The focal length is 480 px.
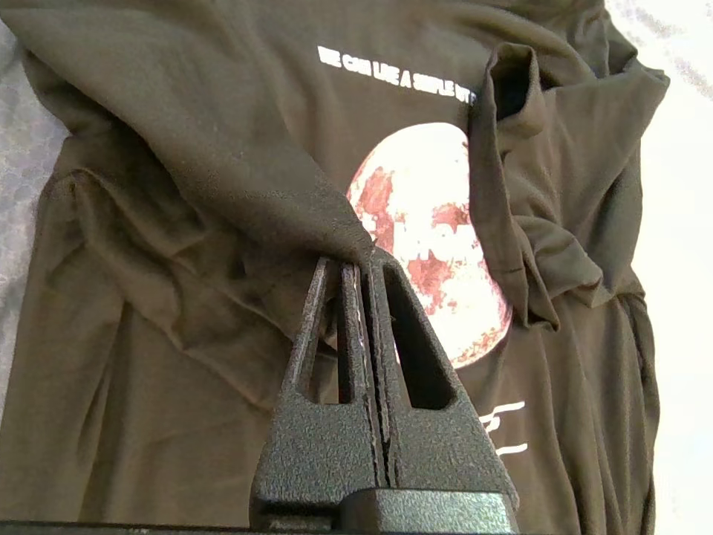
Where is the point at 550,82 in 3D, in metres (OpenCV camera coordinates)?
(0.131, -0.126, 0.341)

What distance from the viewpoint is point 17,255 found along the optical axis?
0.159 meters

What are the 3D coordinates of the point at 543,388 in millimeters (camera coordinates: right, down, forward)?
(117, 77, 316)

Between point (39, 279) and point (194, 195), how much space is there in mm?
62

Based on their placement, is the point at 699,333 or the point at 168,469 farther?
the point at 699,333

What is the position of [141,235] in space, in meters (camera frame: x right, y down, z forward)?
(-0.080, -0.012, 0.172)

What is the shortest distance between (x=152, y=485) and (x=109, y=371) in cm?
4.8

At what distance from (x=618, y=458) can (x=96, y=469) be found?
0.348m

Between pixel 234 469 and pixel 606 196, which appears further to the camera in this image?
pixel 606 196

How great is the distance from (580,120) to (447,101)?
11.5 centimetres

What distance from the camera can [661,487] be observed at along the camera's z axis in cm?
41.5

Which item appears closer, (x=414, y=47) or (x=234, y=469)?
(x=234, y=469)

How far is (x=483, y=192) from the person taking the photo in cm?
27.7

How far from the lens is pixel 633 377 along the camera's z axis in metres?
0.369

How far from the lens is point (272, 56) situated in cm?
21.3

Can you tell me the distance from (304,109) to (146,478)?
0.171m

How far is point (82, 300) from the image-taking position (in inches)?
6.48

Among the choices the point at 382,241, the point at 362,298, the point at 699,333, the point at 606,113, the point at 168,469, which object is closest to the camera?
the point at 362,298

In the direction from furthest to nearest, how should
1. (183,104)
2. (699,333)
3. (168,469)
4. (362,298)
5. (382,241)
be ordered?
(699,333) → (382,241) → (168,469) → (183,104) → (362,298)

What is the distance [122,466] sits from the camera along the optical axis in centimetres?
17.1

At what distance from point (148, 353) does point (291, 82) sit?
0.134 meters

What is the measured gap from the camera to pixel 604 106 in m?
0.338

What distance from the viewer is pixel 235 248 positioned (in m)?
0.179
